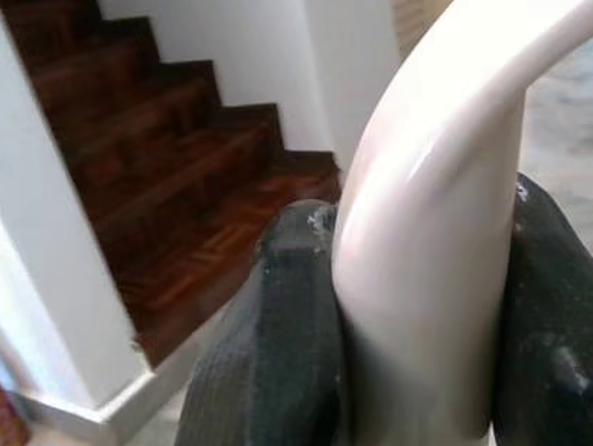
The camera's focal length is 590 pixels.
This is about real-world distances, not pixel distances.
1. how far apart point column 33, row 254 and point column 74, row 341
179 mm
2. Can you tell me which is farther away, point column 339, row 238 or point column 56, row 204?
point column 56, row 204
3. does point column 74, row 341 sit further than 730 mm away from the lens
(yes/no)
yes
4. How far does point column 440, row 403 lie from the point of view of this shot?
70 mm
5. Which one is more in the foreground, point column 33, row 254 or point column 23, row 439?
point column 33, row 254
